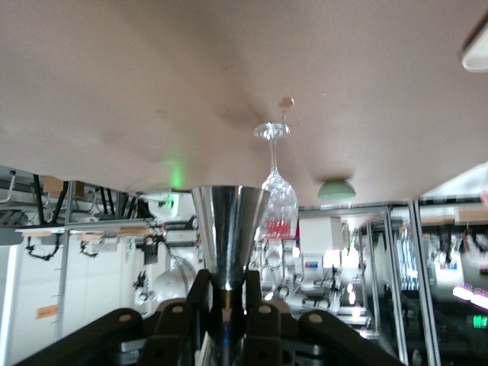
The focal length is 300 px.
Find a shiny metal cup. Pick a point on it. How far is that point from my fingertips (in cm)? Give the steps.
Where the fingertips would meet: pixel (227, 298), depth ~ 16.4 cm
Shiny metal cup: pixel (229, 210), depth ~ 13.0 cm
Forward = object depth - fingertip depth = 13.0 - 16.4 = -3.4 cm
Right of the fingertips ~ 0.3 cm
Down from the fingertips ~ -5.2 cm
Distance = sqrt(forward**2 + right**2 + down**2) = sqrt((-3.4)**2 + 0.3**2 + (-5.2)**2) = 6.2 cm
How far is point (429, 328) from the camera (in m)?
1.362
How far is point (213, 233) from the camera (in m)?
0.133
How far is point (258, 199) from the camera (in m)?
0.137
